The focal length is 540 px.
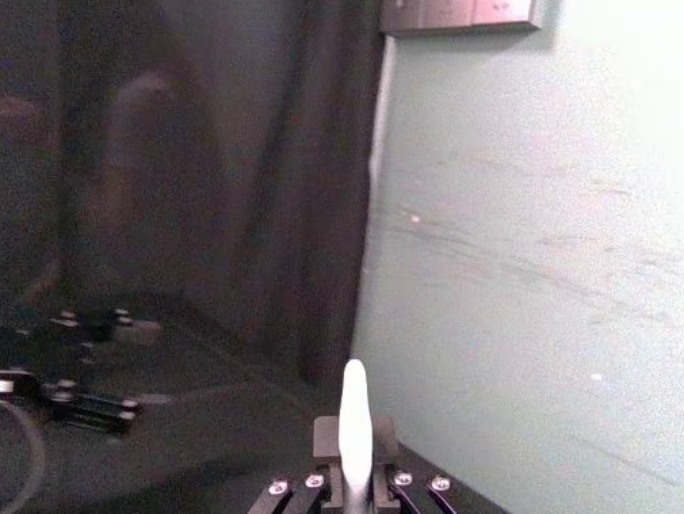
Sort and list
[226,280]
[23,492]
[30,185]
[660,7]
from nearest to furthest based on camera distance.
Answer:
[23,492] < [660,7] < [30,185] < [226,280]

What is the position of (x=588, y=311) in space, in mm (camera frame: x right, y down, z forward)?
(322, 70, 714)

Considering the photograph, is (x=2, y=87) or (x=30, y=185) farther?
(x=30, y=185)

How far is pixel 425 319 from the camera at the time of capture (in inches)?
35.18

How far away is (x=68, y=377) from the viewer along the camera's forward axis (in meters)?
0.355

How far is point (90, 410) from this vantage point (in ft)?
1.131

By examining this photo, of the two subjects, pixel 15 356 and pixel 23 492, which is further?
pixel 23 492

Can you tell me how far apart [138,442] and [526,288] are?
0.545 metres

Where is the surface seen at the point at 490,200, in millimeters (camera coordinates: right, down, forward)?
(220, -85, 799)

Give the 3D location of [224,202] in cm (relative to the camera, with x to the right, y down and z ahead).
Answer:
(-19.8, -9.1, 88.6)

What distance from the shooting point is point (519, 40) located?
2.466 ft

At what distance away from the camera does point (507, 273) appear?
2.591 feet

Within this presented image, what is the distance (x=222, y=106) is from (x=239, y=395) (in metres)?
0.472

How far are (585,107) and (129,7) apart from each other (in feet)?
2.119

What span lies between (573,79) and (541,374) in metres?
0.404

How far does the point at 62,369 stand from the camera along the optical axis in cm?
35.9

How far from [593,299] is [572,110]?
24.9 centimetres

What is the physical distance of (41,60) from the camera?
2.296 feet

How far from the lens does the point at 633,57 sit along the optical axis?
0.656 metres

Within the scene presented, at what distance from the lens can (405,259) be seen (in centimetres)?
91.7

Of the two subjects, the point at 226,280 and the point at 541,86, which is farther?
the point at 226,280

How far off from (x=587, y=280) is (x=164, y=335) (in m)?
0.569

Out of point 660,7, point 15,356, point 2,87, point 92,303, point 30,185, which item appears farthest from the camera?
point 92,303
